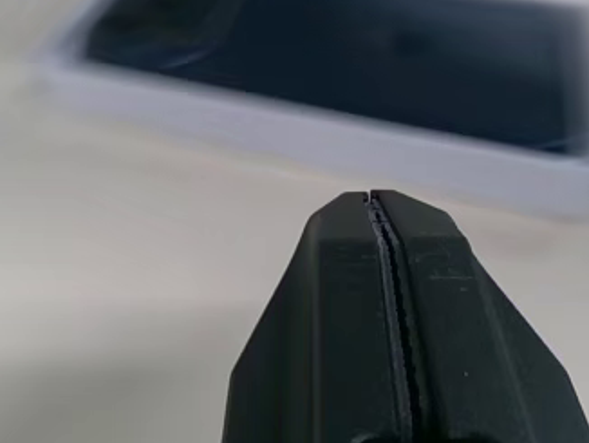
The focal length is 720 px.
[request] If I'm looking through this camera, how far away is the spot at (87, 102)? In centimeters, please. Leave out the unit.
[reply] 21.7
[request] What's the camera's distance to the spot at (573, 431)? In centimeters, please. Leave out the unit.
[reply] 6.3
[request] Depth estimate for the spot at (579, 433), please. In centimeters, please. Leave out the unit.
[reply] 6.3
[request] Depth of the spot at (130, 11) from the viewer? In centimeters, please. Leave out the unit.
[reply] 22.9
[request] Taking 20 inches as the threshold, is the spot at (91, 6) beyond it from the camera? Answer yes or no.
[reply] No.
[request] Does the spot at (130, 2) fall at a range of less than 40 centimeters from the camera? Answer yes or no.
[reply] Yes.
